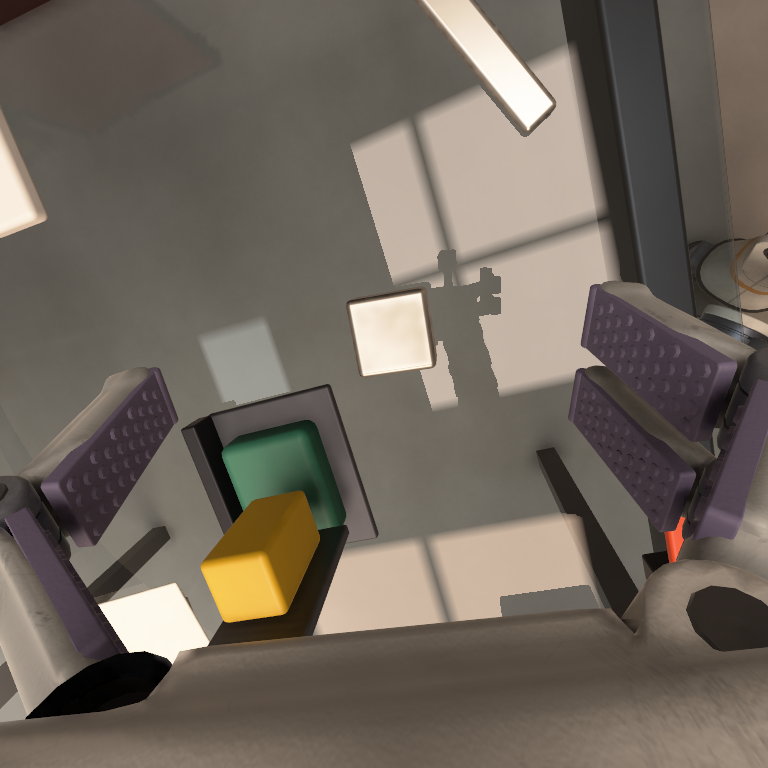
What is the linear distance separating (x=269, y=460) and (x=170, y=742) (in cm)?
31.5

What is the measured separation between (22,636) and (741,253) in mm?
999

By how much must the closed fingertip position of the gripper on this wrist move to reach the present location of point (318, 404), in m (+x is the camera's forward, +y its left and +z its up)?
(0.218, 0.049, -0.019)

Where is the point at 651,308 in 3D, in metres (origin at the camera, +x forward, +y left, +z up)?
(0.101, -0.061, 0.017)

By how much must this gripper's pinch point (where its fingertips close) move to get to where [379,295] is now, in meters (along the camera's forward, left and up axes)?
(0.147, 0.000, 0.053)

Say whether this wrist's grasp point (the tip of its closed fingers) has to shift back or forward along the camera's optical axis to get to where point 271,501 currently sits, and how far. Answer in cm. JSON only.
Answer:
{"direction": "forward", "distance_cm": 15.5}

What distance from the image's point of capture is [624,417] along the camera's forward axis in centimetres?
11.1

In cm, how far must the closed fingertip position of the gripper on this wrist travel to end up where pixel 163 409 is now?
6.1

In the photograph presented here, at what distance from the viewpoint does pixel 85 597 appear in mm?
62

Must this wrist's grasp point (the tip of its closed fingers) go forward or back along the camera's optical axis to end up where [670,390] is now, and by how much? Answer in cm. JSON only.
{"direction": "back", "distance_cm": 3.8}

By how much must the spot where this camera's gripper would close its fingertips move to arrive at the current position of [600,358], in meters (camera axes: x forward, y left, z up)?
(-0.012, -0.061, 0.004)

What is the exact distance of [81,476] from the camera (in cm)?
9.0

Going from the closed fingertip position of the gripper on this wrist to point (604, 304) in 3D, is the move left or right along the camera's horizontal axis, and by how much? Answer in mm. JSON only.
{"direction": "right", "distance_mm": 60}

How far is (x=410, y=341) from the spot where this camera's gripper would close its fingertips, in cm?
15.3

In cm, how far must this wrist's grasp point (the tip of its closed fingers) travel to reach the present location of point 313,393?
22.3

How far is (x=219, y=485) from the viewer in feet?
1.15

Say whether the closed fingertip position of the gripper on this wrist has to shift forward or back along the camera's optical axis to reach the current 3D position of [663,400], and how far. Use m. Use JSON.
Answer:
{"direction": "back", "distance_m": 0.035}

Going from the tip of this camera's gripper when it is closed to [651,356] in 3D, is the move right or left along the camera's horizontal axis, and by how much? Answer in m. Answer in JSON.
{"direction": "right", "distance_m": 0.062}

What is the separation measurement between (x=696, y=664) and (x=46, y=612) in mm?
76

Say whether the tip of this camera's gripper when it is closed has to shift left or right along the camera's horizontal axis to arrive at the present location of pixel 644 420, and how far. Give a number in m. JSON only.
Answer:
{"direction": "right", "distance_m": 0.066}
